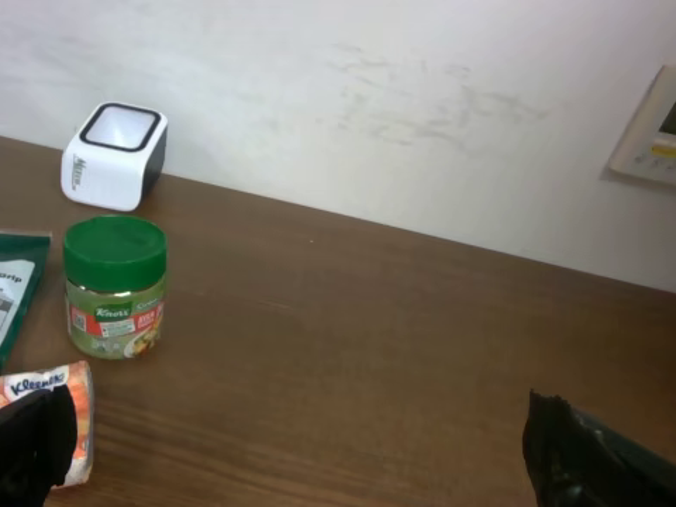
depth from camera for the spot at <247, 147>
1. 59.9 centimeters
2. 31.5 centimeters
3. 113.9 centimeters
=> 1
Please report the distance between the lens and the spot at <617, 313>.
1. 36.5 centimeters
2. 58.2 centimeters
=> 2
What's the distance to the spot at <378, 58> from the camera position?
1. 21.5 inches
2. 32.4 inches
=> 1
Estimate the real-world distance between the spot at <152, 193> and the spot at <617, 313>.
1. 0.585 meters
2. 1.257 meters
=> 1
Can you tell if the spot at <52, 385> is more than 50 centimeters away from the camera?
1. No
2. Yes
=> 1
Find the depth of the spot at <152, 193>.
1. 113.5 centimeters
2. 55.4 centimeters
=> 2
